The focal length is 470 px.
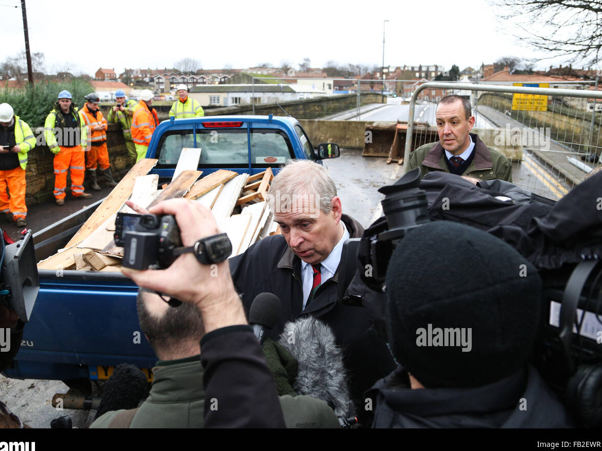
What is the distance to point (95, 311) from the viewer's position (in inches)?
120

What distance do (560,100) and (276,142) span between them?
4004mm

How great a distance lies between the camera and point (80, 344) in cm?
312

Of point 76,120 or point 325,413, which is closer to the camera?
point 325,413

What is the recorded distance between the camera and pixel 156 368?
1.39 m

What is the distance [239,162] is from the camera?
546 centimetres

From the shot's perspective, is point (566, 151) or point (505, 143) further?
point (505, 143)

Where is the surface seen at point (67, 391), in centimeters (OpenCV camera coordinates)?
(-207, 146, 409)

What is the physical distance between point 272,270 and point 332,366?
3.37 feet

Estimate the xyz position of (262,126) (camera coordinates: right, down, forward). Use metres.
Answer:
(-0.44, -1.14, 5.38)

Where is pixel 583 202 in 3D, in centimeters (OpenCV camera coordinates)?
(64, -5, 107)

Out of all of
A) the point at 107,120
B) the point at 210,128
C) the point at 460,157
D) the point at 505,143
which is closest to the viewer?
the point at 460,157

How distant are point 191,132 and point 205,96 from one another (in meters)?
32.7

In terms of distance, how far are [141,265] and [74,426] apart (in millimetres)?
3296

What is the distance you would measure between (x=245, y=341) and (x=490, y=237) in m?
0.61

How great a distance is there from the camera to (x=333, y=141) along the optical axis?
1716cm

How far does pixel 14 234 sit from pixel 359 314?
779cm

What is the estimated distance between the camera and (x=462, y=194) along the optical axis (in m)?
1.38

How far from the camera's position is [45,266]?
351 cm

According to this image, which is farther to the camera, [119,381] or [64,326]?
[64,326]

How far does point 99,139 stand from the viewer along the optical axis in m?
11.1

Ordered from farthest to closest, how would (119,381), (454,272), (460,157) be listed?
1. (460,157)
2. (119,381)
3. (454,272)

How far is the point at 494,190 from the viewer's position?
1.68 meters
